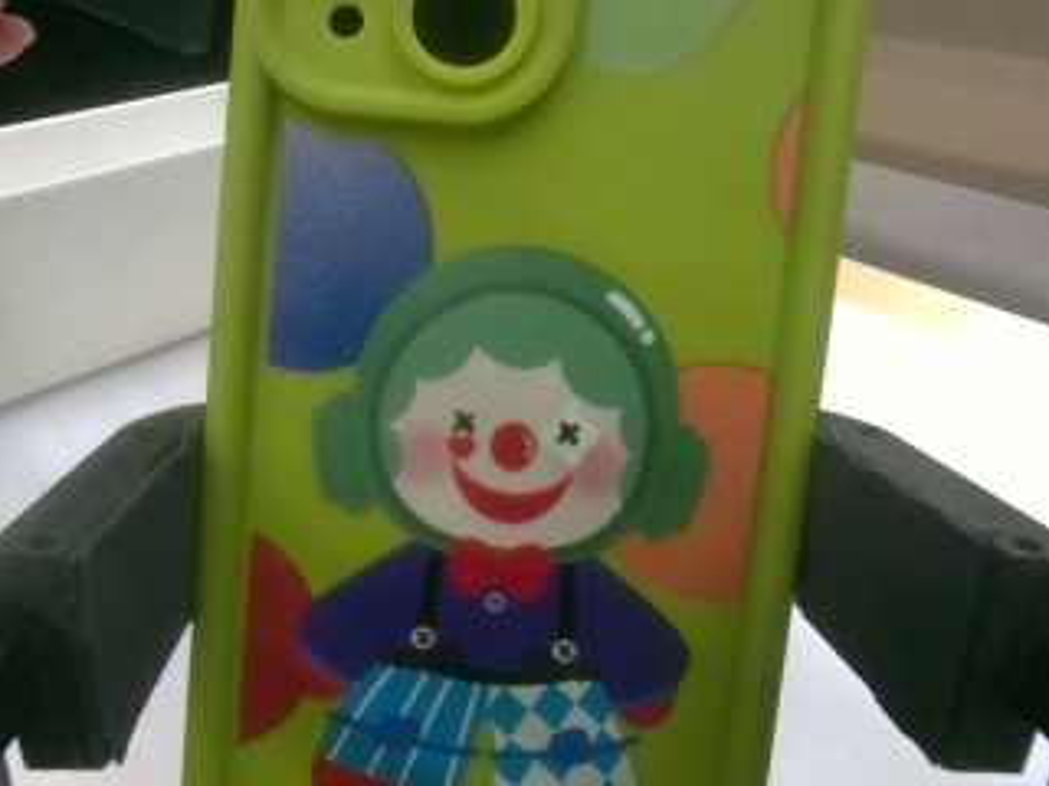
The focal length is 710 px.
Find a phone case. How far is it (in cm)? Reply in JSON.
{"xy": [532, 191], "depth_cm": 7.6}
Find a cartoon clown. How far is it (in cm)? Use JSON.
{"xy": [503, 433], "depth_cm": 7.8}
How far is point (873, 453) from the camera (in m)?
0.074
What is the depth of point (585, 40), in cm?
7.4
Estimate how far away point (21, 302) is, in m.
0.297
